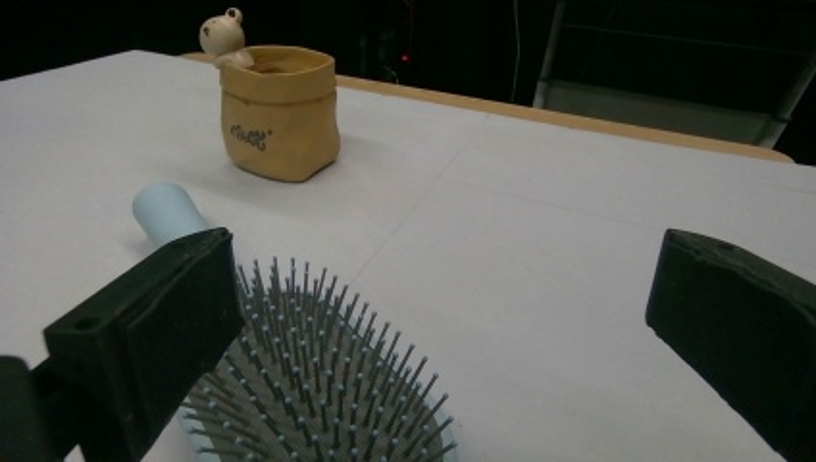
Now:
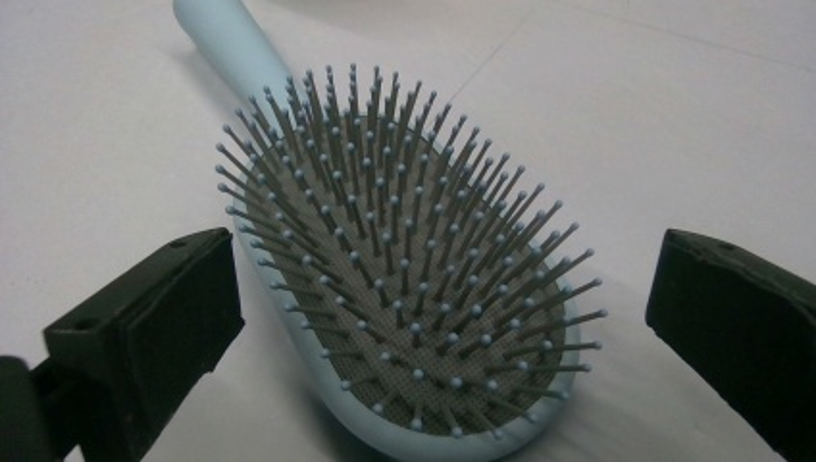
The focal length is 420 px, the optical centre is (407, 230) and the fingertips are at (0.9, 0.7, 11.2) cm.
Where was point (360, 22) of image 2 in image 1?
[290, 207]
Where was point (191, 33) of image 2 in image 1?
[144, 225]
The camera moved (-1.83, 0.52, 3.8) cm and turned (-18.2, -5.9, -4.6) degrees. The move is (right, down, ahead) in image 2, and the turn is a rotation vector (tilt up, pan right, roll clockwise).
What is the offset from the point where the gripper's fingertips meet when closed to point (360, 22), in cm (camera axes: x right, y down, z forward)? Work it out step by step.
Match in image 1: (290, 207)
Lens distortion: small
With the camera's turn undone = (290, 207) rotated by (18.2, 5.9, 4.6) degrees = (337, 60)
Shift in y = 60 - 22 = 38 px
Pixels from centre = 60 - 230 = -170 px
Depth = (focal length · move down - pixels from centre · move ahead) / shift = (420 · 0.52 - (-170) · 3.8) / 38 = (218.4 - (-646)) / 38 = 864.4 / 38 = 22.7 cm
Right of the camera ≈ -2.5 cm
Down from the camera ≈ -11.4 cm
From the fingertips = (right, down, depth) - fingertips = (-2.5, -11.4, 22.7) - (0.9, 0.7, 11.2) = (-3.4, -12.1, 11.5) cm
Would closing now pinch that exact spot? no
